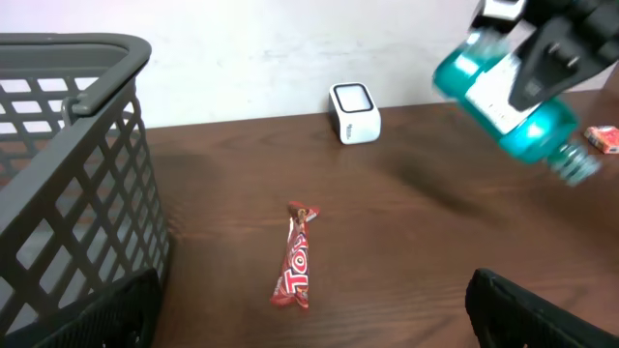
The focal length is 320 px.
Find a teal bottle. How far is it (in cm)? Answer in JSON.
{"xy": [476, 72], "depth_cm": 30.9}
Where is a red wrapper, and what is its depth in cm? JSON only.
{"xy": [293, 281], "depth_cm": 38.1}
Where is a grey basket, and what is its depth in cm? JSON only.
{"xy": [84, 231], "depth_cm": 21.9}
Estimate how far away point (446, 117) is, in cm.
75.4
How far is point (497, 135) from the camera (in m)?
0.316
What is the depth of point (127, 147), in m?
0.271
